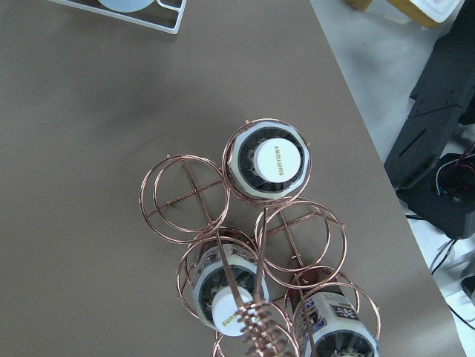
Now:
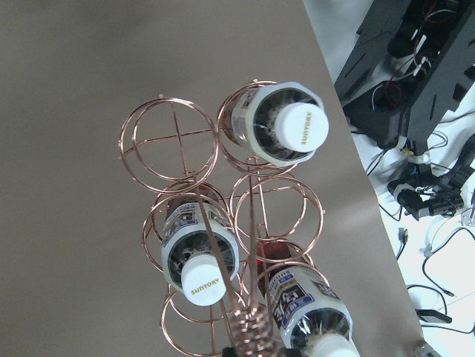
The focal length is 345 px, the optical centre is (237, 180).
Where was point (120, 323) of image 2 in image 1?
out of view
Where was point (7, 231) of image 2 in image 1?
[24, 286]
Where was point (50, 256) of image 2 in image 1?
[67, 314]
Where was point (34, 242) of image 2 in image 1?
[51, 299]
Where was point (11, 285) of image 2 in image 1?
[25, 346]
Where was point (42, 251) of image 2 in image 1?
[59, 309]
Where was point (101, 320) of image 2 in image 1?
out of view
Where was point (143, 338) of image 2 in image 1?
out of view
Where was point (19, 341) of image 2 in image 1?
out of view
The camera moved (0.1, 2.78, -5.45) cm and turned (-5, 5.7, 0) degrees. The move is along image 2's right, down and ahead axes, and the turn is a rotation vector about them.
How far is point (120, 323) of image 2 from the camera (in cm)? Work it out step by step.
Same point in image 1: out of view, so can't triangulate
Depth by eye ~ 52.0 cm
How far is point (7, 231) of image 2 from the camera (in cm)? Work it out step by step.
Same point in image 1: (24, 286)
Lens distortion: small
Without the rotation = (24, 286) rotated by (5, -5.7, 0) degrees = (-21, 260)
Shift in y = 260 - 231 = 29 px
Pixels from centre = 260 - 180 = 80 px
Depth = (focal length * move down - pixels from centre * move ahead) / shift = (345 * 2.78 - 80 * (-5.45)) / 29 = (959.1 - (-436)) / 29 = 1395.1 / 29 = 48.1 cm
